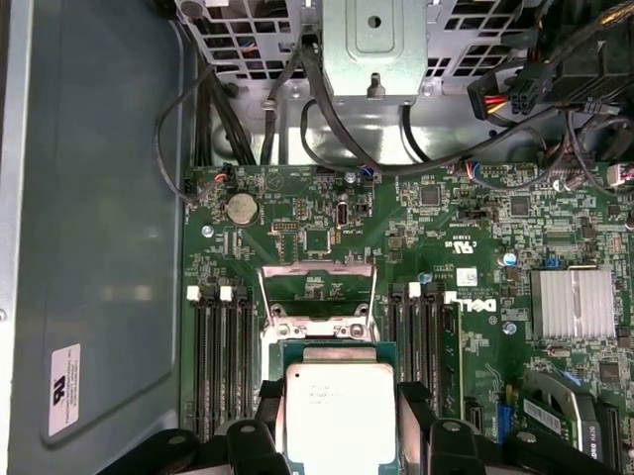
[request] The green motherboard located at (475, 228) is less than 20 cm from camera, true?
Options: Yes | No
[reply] No
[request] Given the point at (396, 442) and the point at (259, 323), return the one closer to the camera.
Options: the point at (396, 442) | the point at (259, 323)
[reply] the point at (396, 442)
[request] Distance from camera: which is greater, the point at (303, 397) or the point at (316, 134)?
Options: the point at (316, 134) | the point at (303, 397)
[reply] the point at (316, 134)
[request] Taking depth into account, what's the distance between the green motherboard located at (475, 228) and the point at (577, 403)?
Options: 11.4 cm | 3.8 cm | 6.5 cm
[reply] 11.4 cm
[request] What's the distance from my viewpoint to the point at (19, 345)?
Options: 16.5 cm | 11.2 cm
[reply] 11.2 cm
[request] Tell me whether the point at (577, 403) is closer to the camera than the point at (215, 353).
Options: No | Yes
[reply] Yes
